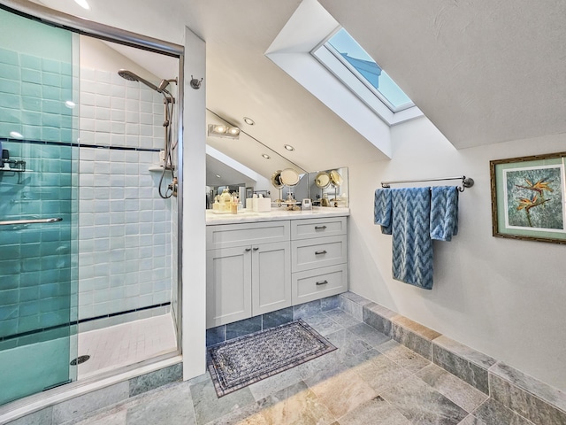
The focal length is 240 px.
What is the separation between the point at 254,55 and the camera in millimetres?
1591

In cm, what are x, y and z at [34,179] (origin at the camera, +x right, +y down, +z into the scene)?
(-158, -21, 156)

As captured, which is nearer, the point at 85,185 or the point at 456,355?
the point at 456,355

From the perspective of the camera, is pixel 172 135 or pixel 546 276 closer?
pixel 546 276

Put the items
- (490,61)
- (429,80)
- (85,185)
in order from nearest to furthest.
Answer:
(490,61) → (429,80) → (85,185)

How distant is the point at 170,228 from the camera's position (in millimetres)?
2273

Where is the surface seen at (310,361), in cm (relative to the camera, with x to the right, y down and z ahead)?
(19, 100, 164)

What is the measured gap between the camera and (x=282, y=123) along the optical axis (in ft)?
7.21

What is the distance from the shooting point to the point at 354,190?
2.42m

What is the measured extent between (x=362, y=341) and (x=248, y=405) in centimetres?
98

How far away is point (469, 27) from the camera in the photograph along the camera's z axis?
100 cm

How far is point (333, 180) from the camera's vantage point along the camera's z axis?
2.64 metres

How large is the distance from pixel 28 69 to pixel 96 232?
118 cm

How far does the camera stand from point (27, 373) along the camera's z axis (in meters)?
1.31

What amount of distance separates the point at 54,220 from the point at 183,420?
1425 mm

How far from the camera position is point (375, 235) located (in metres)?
2.21

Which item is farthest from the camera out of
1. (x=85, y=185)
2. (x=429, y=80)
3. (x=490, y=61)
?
(x=85, y=185)

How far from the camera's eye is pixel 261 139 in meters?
2.59

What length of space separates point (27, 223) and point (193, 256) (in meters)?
1.09

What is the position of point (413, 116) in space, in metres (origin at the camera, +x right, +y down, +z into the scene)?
(0.98, -0.72, 1.84)

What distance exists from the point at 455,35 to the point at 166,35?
180 centimetres

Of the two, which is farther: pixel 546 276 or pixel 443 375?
pixel 443 375

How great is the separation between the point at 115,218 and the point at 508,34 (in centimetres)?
266
